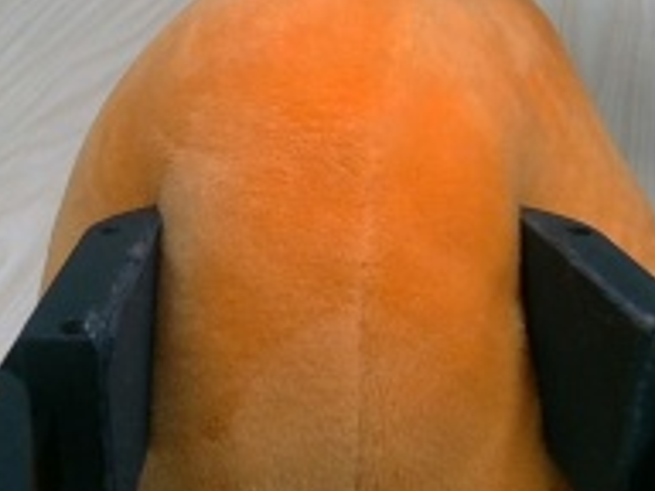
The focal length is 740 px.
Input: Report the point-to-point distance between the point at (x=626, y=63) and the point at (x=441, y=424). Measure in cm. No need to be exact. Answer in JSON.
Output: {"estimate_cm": 29}
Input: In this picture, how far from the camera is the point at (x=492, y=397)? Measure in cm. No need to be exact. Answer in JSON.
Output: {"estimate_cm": 8}
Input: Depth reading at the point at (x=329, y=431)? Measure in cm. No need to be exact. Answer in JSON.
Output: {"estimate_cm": 7}
